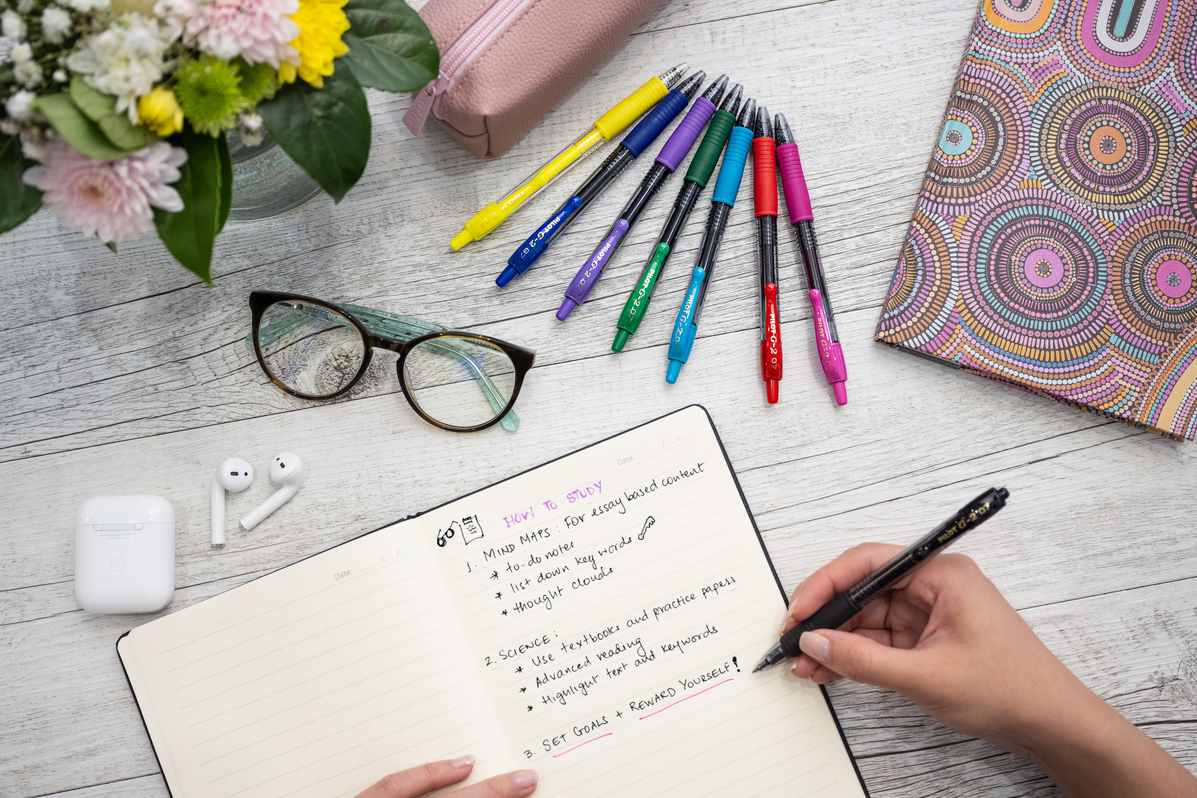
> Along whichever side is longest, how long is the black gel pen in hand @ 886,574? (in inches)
4.9 inches
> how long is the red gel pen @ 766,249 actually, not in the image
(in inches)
5.5 inches
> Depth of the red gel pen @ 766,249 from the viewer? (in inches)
16.0 inches
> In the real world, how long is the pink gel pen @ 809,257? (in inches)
5.5 inches
